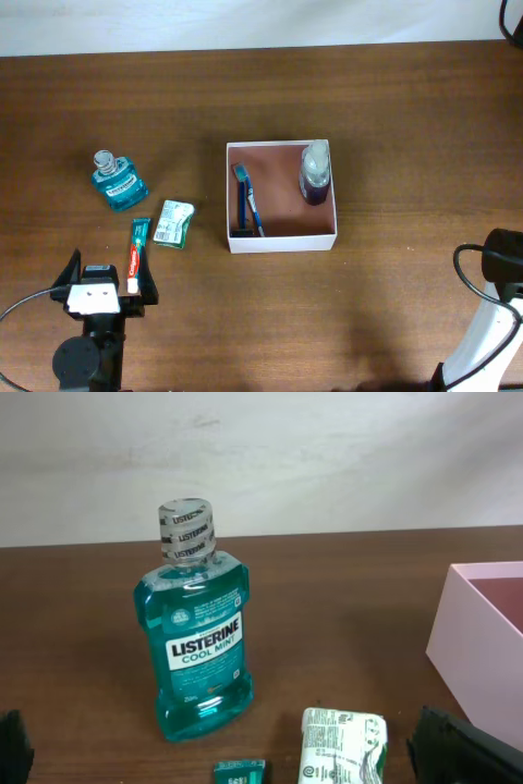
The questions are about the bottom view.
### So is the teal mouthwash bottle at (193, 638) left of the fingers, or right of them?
Going by the photo, left.

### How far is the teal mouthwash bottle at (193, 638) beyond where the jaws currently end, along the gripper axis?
Close to 5.5in.

